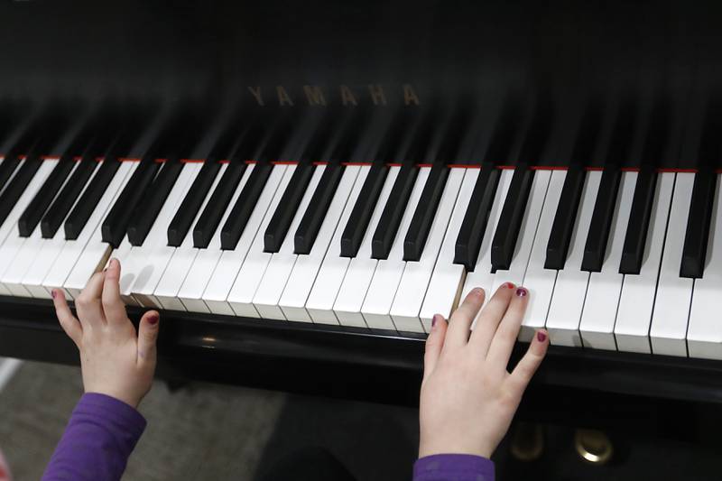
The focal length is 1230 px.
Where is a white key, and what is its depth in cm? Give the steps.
Location: (671, 280)
Opposite edges: (666, 354), (682, 173)
Span in the image = √((682 - 666)² + (354 - 173)²) = 182 px
Physical span ≈ 12.4 cm
Depth = focal length · physical span / span in the image = 1230 · 12.4 / 182 = 83.8 cm
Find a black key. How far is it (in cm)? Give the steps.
Location: (698, 224)
Opposite edges: (690, 277), (708, 167)
Span in the image = √((708 - 690)² + (277 - 167)²) = 111 px
Physical span ≈ 7.9 cm
Depth = focal length · physical span / span in the image = 1230 · 7.9 / 111 = 87.5 cm
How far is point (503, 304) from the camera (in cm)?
85.4
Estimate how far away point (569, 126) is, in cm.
89.6
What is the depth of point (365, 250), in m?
0.93
